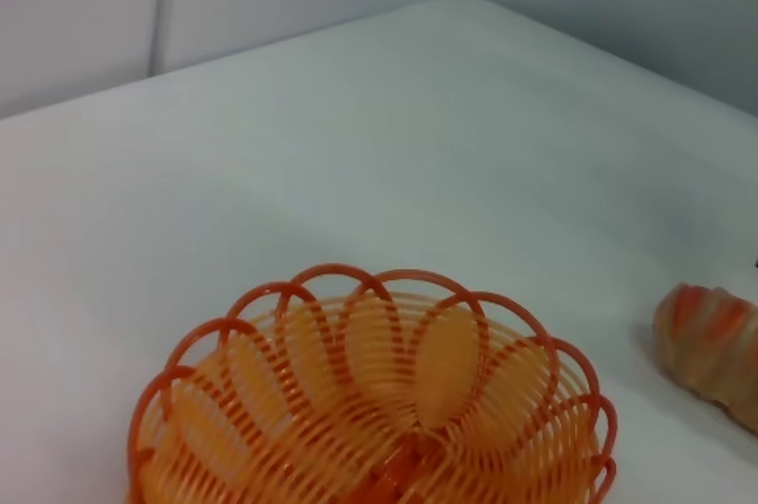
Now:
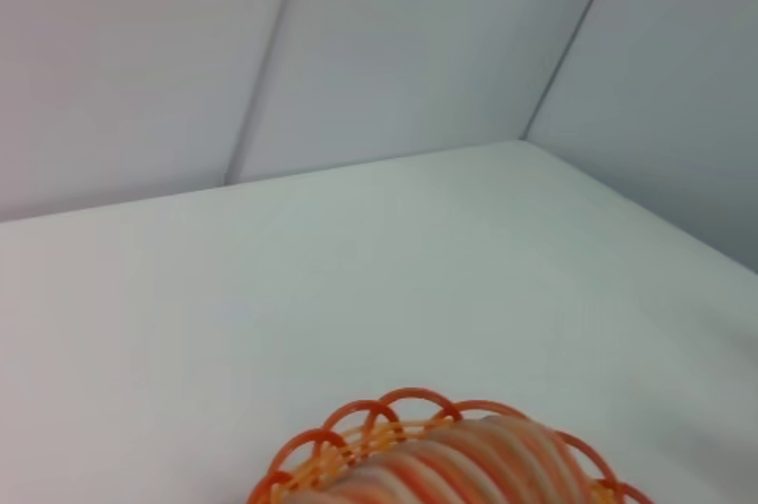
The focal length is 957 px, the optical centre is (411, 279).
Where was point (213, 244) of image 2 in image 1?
[139, 137]
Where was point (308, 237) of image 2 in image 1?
[239, 117]
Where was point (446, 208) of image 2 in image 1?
[384, 71]
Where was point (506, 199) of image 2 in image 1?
[447, 54]
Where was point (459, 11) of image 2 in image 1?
out of view
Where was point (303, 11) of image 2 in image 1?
out of view
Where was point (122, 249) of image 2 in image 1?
[44, 153]
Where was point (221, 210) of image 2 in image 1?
[145, 101]
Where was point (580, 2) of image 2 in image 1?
out of view
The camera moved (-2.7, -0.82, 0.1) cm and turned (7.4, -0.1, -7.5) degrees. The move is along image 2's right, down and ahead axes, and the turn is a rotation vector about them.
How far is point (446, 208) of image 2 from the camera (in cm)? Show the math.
Match in image 1: (384, 71)
Lens distortion: small
With the camera's turn undone = (384, 71) rotated by (-7.4, 0.1, 7.5) degrees = (405, 196)
Shift in x = 405 - 446 = -41 px
Pixels from centre = 405 - 411 = -6 px
Depth = (focal length * move right - pixels from centre * move ahead) / shift = (957 * (-2.7) - (-6) * 0.1) / (-41) = (-2583.9 - (-0.6)) / (-41) = -2583.3 / (-41) = 63.0 cm
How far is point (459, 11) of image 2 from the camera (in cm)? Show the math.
Match in image 1: out of view, so can't triangulate
Estimated depth ≈ 63.6 cm
